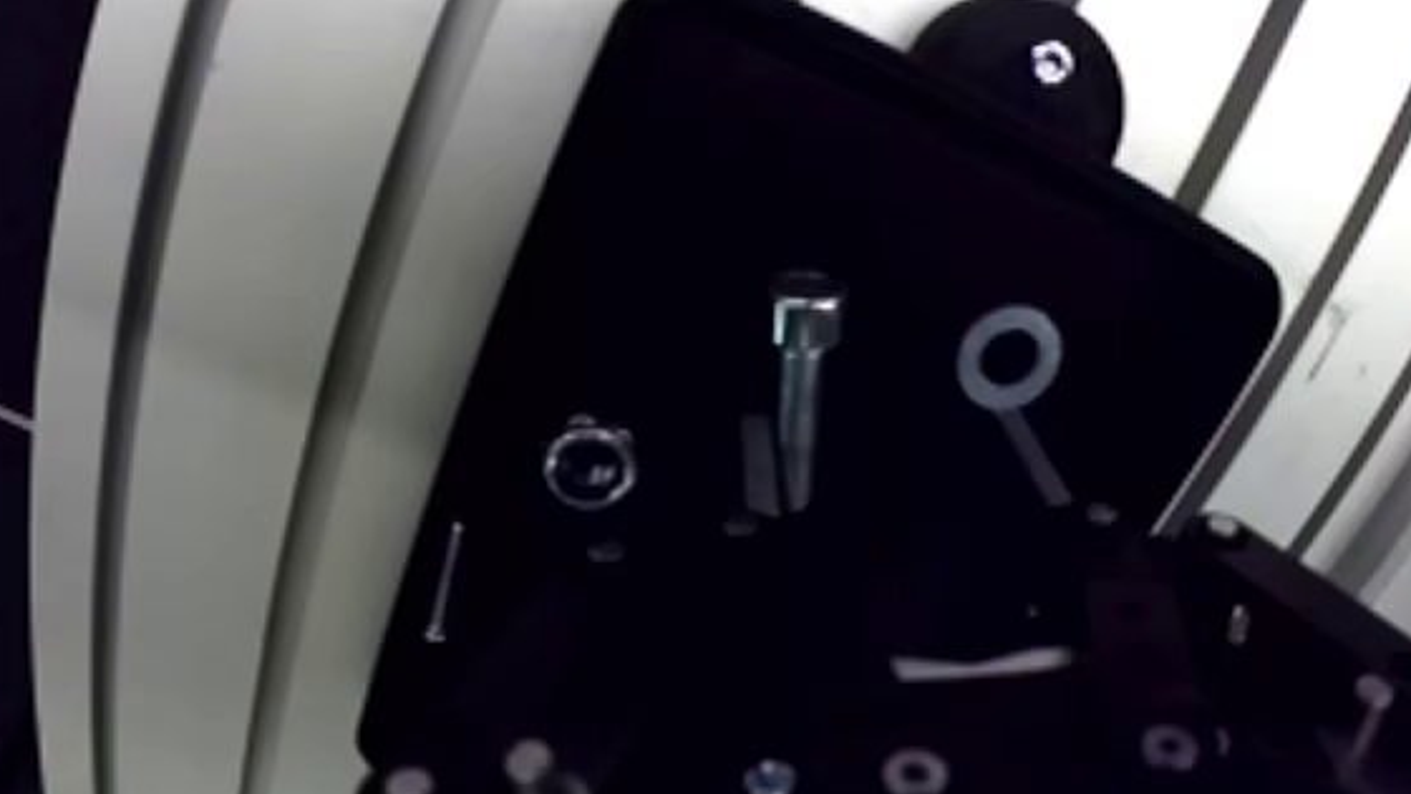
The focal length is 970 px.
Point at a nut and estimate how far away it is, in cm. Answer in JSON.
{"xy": [585, 470], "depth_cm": 19.0}
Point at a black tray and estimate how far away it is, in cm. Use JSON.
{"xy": [709, 157], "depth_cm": 16.8}
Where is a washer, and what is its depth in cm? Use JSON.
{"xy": [1009, 359], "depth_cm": 19.3}
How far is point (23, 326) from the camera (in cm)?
116.3
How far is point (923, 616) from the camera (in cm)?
21.8
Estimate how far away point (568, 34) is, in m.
0.17
